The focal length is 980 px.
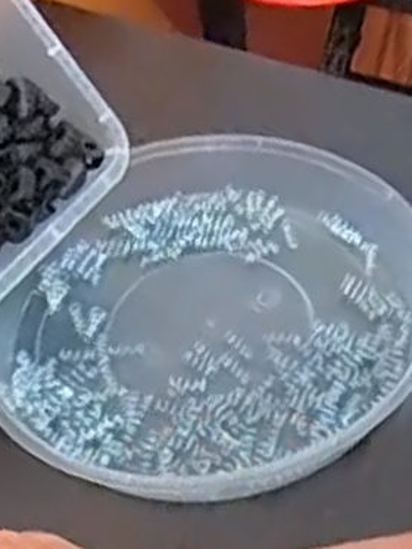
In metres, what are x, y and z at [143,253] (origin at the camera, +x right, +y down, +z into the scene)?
(-0.036, -0.012, 0.563)

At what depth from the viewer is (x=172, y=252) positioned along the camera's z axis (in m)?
0.562

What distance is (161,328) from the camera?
1.708 feet

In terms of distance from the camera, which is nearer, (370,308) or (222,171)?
(370,308)

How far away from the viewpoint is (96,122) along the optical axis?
0.528 metres

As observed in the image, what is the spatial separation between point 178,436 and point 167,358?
50 mm

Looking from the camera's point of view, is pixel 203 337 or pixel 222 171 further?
pixel 222 171

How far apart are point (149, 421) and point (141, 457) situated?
20mm

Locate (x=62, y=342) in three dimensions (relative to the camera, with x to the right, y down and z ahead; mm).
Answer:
(-75, 35, 520)

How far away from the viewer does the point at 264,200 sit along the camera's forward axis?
1.898ft

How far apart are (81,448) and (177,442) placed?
0.148ft

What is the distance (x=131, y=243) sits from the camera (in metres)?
0.569

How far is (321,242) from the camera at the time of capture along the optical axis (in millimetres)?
561

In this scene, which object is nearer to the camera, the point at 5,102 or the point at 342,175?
the point at 5,102

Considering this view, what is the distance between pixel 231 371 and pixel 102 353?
0.069 m

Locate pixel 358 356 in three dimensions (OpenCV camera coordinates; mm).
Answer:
(76, 41, 492)

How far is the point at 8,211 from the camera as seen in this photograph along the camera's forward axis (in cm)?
48.6

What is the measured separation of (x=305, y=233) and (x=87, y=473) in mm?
204

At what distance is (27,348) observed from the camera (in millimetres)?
518

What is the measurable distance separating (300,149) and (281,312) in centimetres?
10.6

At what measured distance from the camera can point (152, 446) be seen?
468mm
